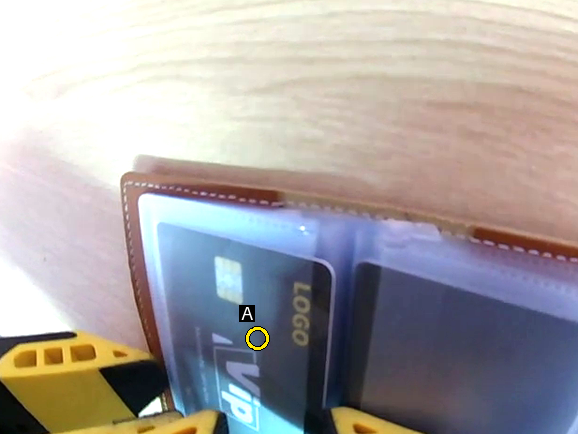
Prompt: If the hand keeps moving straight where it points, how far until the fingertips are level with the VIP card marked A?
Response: 15mm

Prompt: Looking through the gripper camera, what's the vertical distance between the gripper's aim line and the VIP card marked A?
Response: up 17mm

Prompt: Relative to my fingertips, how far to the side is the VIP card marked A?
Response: left 5mm

